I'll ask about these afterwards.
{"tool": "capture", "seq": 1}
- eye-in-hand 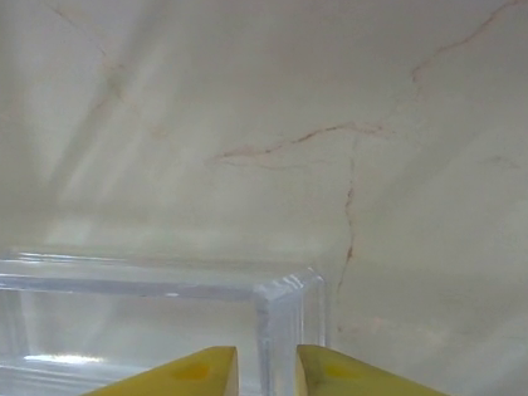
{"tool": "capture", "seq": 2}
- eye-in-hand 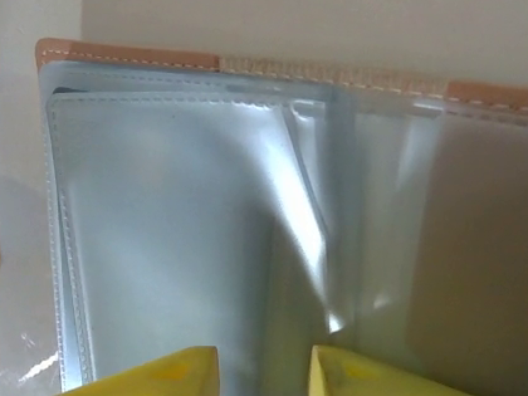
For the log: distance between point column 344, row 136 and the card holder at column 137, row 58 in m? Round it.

approx. 0.06 m

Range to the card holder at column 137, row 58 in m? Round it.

approx. 0.11 m

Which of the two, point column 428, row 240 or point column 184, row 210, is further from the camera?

point column 184, row 210

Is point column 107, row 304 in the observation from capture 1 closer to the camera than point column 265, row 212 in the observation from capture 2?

nope

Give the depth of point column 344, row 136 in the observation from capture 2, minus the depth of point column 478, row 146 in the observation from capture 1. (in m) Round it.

-0.05 m

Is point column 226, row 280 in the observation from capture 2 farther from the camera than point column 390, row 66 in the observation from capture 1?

nope

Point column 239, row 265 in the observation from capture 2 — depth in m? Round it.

approx. 0.09 m

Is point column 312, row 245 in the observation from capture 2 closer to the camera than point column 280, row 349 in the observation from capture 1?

yep

